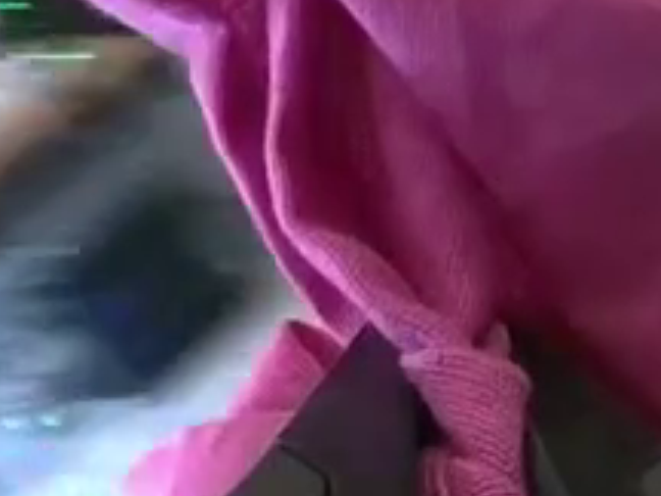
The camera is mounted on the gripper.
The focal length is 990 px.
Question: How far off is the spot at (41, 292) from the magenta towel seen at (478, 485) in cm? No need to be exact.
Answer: About 331cm, straight-line.

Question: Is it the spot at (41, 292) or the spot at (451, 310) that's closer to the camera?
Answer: the spot at (451, 310)

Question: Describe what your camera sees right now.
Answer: A pink, ribbed-looking fabric fills much of the view, hanging in folds and bunching up around the dark gripper fingers at the bottom. The background on the left is very blurry, with grey, whitish and dark patches.

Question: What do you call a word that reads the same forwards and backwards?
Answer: A word that reads the same in both directions is called a palindrome.

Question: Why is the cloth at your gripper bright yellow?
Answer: It isn't yellow; it's pink.

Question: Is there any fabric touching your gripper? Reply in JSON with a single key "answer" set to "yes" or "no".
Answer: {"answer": "yes"}

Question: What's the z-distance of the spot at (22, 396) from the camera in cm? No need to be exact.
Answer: Approximately 320cm.

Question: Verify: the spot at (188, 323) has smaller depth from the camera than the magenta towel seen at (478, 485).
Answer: No.

